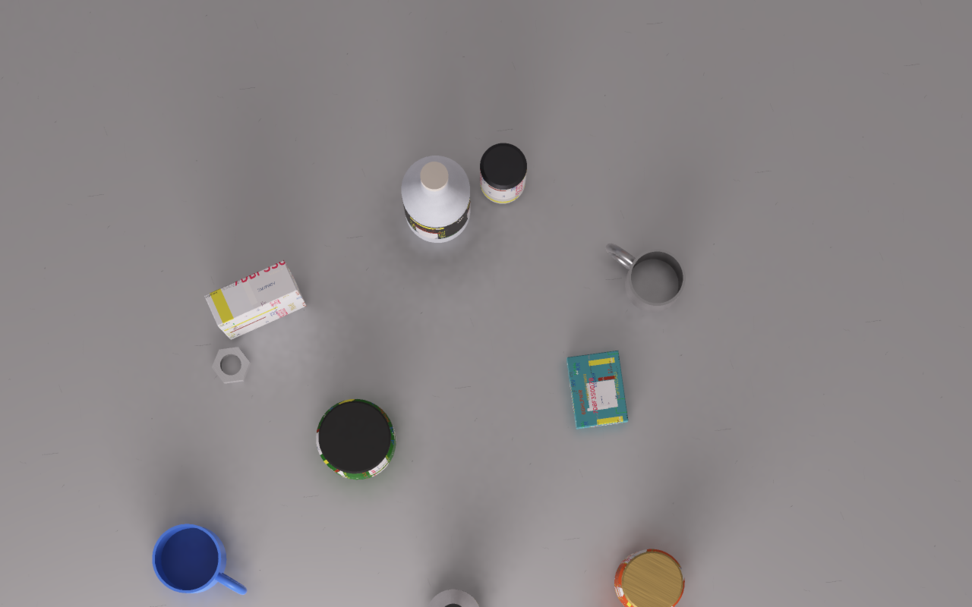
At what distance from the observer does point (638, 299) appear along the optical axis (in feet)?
11.638

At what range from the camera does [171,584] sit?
3555 mm

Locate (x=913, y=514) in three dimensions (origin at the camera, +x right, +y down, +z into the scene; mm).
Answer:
(492, 243, 3603)

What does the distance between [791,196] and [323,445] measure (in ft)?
2.040

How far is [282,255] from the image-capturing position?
362.9cm

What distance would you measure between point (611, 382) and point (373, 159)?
1.250 feet

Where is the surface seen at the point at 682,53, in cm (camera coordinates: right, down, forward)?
(22.9, -29.2, 365.3)

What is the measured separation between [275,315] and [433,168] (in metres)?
0.341

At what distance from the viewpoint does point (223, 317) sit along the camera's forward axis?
3436mm

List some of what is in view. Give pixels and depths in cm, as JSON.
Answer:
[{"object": "nut", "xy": [225, 354], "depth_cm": 359.8}, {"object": "box", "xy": [255, 300], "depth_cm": 343.8}]

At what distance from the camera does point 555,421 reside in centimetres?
361.2

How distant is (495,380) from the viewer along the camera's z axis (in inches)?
142.37

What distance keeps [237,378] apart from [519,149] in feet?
1.388

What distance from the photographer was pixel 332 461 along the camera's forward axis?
3.504 metres

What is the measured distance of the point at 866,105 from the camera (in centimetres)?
364.8
